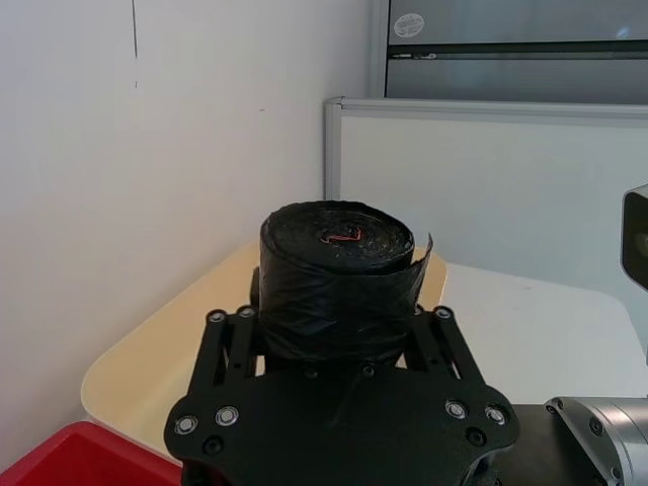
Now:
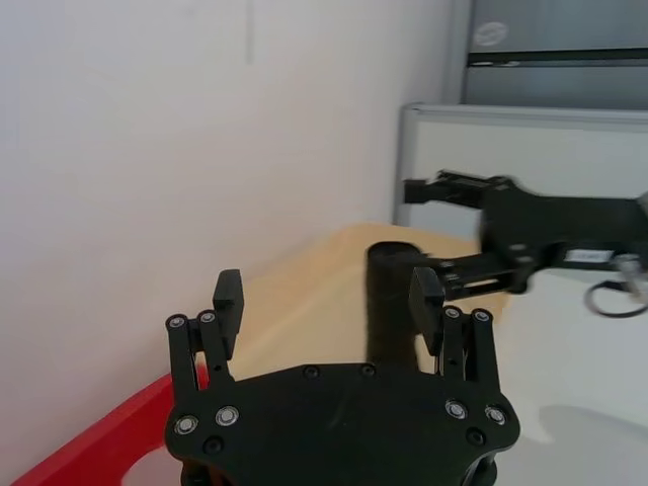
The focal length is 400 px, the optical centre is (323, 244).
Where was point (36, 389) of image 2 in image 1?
out of view
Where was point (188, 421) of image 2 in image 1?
on the gripper
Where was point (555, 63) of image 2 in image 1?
[470, 56]
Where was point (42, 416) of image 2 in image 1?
out of view
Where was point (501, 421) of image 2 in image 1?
on the gripper
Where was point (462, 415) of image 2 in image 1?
on the gripper
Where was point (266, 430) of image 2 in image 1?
on the gripper
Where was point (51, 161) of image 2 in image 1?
out of view
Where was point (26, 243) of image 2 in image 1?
out of view
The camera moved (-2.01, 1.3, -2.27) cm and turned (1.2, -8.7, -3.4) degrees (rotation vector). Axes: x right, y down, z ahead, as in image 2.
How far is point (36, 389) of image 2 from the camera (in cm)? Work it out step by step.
In image 1: out of view, so can't triangulate
Depth by eye ≈ 31.1 cm
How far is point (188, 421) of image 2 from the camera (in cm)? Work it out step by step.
In image 1: it moves with the camera, so can't triangulate
Depth by eye ≈ 10.2 cm
